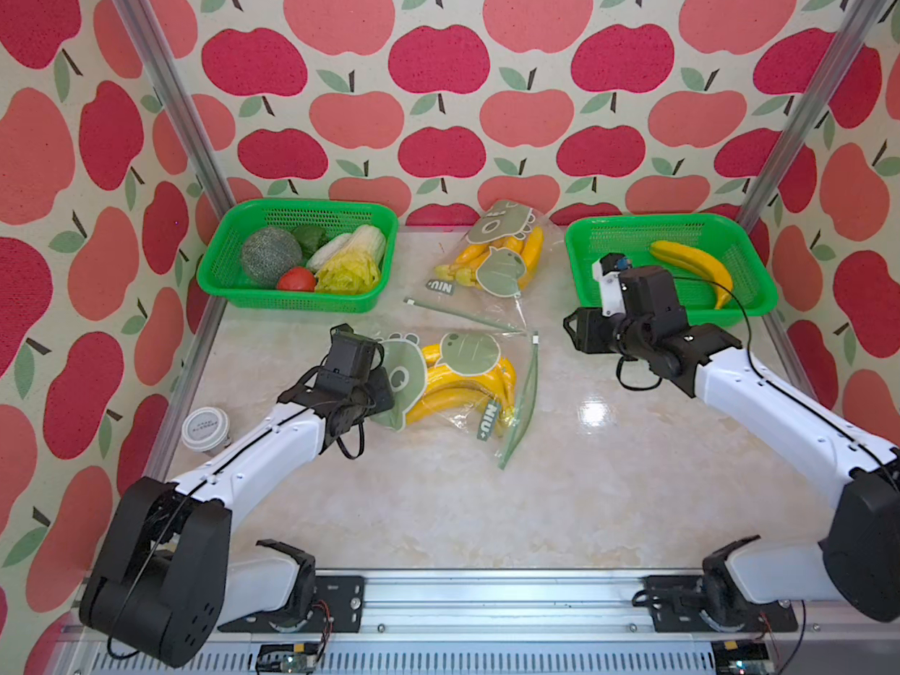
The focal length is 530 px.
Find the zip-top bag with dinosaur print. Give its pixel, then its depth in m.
(459, 379), 0.885 m
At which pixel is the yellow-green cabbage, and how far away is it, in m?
(348, 263), 1.029 m
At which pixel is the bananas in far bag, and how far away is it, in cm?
(463, 269), 108.9 cm
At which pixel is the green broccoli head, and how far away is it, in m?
(268, 252), 1.048 m
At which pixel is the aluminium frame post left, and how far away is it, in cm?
(165, 62), 94.2 cm
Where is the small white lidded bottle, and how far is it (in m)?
(206, 430), 0.855 m
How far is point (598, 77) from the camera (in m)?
1.001
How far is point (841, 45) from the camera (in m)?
0.908
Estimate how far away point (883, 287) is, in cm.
83.2
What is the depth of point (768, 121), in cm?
105.9
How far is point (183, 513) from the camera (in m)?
0.439
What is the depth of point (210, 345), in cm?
104.7
